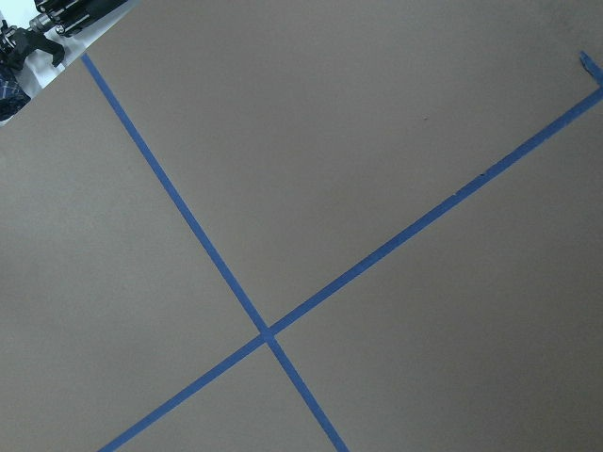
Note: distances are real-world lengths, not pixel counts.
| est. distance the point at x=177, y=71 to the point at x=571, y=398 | 0.52 meters |
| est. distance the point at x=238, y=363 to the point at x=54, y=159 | 0.33 meters |
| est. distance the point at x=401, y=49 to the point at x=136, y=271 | 0.37 meters |
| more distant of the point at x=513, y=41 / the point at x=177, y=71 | the point at x=177, y=71 |
